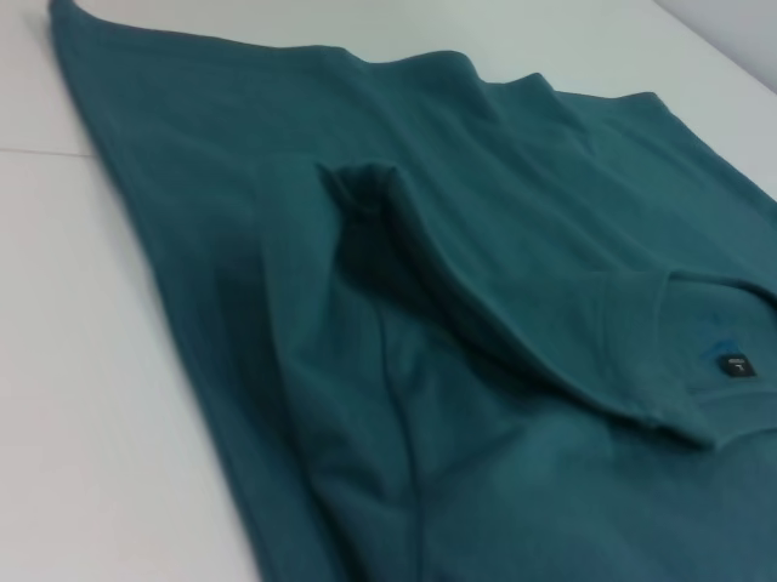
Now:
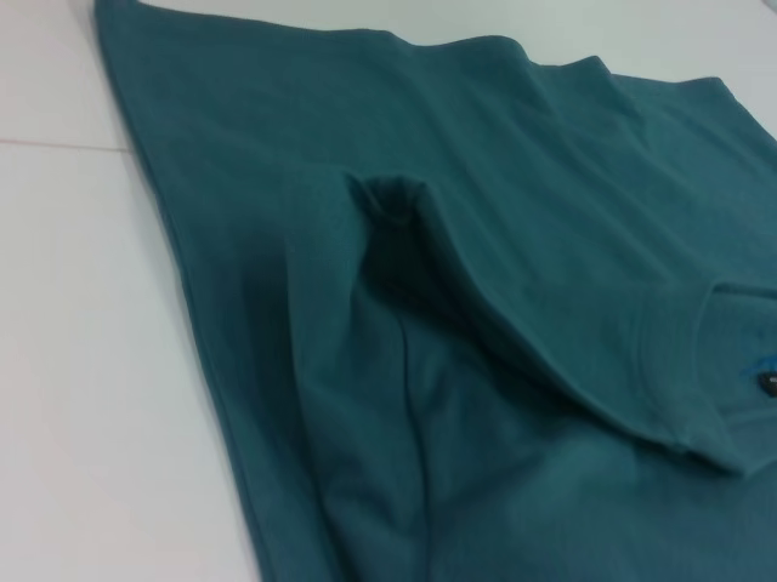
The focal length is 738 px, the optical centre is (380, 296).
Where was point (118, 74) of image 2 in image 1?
[78, 84]
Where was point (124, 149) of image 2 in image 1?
[87, 155]
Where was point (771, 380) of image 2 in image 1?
[730, 361]
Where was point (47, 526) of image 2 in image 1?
[31, 512]
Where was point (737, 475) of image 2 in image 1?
[708, 448]
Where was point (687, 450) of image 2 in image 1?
[658, 422]
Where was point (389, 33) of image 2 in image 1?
[343, 49]
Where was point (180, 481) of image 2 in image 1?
[164, 466]
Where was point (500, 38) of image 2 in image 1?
[452, 53]
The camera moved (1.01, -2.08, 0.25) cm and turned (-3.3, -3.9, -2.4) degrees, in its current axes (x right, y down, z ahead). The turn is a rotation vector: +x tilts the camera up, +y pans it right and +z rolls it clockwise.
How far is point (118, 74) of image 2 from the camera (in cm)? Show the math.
Match in image 1: (78, 84)
Lens distortion: small
Corrected for the turn = (78, 84) rotated by (3.3, 3.9, 2.4) degrees = (140, 32)
Parallax in y = 32 - 74 = -42 px
Pixels from centre = 32 - 296 = -264 px
Depth = (focal length × move down - pixels from centre × move ahead) / parallax = (738 × (-2.08) - (-264) × 0.25) / (-42) = (-1535.04 - (-66)) / (-42) = -1469.04 / (-42) = 35.0 cm
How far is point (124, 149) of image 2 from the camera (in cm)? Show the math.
Match in image 1: (87, 155)
Lens distortion: small
Corrected for the turn = (87, 155) rotated by (3.3, 3.9, 2.4) degrees = (147, 103)
Parallax in y = 103 - 149 = -46 px
Pixels from centre = 103 - 296 = -193 px
Depth = (focal length × move down - pixels from centre × move ahead) / parallax = (738 × (-2.08) - (-193) × 0.25) / (-46) = (-1535.04 - (-48.25)) / (-46) = -1486.79 / (-46) = 32.3 cm
